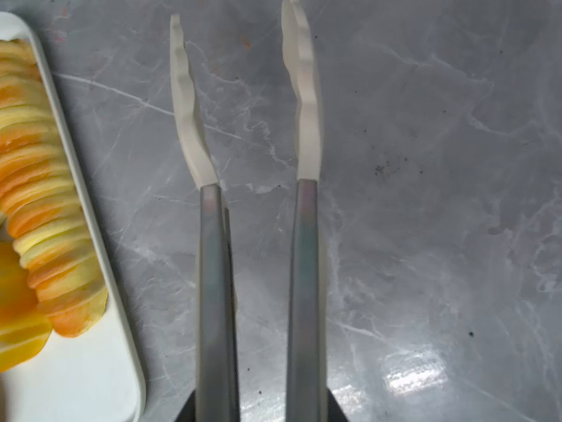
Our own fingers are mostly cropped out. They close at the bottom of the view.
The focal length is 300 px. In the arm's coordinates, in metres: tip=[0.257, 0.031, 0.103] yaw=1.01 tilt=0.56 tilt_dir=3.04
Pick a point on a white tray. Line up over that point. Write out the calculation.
White tray: pixel (68, 401)
Where the gripper would land: (256, 402)
Error right in the picture ≈ -0.171 m
Error up in the picture ≈ -0.065 m
Picture right, in the arm's axes = (cos(yaw), sin(yaw)) = (cos(1.01), sin(1.01)) = (0.532, 0.847)
Picture up, in the arm's axes = (-sin(yaw), cos(yaw)) = (-0.847, 0.532)
Move = error right · picture right + error up · picture up = -0.171 · (0.532, 0.847) + (-0.065) · (-0.847, 0.532) = (-0.036, -0.179) m
New position = tip + move = (0.257, 0.031) + (-0.036, -0.179) = (0.221, -0.148) m
Length of the move = √((-0.036)² + (-0.179)²) = 0.183 m
Lined up before the move (within 0.02 m)? 0.183 ≥ 0.02, so no
